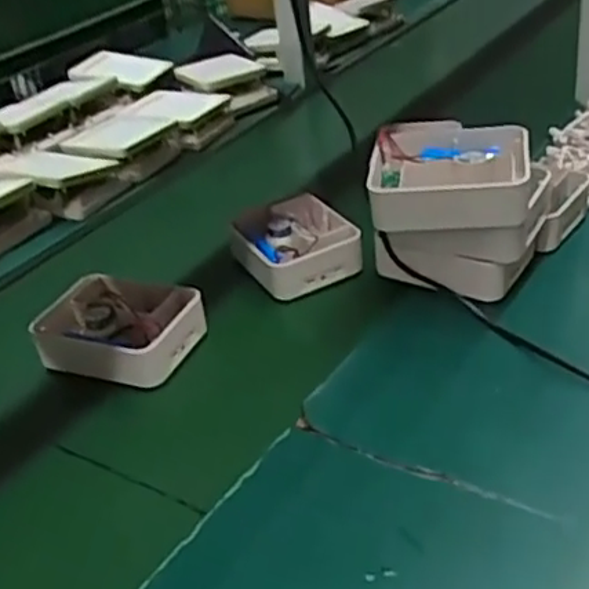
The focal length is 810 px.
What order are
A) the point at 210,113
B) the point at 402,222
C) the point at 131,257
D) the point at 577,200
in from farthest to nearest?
the point at 210,113
the point at 131,257
the point at 577,200
the point at 402,222

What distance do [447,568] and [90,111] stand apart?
95.0 cm

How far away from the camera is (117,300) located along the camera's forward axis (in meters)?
0.749

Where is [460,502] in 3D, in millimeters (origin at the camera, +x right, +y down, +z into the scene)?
(108, 136, 519)

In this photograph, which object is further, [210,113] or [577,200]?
[210,113]

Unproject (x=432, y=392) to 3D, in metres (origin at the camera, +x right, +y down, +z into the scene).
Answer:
(0.107, 0.076, 0.623)

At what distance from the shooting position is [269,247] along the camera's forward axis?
790 mm

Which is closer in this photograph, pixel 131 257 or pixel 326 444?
pixel 326 444

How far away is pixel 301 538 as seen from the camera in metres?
0.511

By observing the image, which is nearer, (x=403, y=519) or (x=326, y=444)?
(x=403, y=519)

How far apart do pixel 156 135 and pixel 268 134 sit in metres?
0.190

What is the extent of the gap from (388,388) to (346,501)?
0.394 feet

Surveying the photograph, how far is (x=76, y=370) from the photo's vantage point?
2.302 ft

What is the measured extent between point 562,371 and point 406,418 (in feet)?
0.417

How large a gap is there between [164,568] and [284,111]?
0.842 m

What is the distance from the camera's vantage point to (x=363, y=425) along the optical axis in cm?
59.6

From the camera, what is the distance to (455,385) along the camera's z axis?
625 mm

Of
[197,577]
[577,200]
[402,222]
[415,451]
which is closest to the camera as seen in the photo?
[197,577]

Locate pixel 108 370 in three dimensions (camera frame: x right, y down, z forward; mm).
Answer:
(-156, 64, 686)

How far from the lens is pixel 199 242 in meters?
1.042

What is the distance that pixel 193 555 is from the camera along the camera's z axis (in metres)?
0.511

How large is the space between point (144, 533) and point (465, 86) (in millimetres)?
999

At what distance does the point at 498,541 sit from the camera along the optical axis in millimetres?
491
